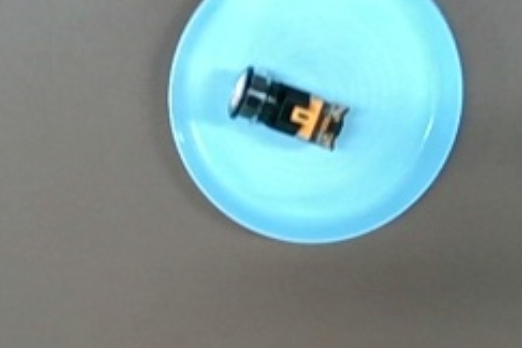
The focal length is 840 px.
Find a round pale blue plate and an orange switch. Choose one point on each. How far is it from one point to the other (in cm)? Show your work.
Round pale blue plate: at (396, 181), depth ≈ 54.8 cm
Orange switch: at (291, 110), depth ≈ 50.5 cm
Offset in the image plane ≈ 8.3 cm
Depth offset = 54.8 - 50.5 = 4.3 cm
Straight-line distance = √(offset in the image plane² + depth offset²) = √(8.3² + 4.3²) = 9.3 cm
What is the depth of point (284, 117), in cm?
50.6
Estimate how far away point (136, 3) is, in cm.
52.8
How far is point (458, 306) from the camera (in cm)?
57.7
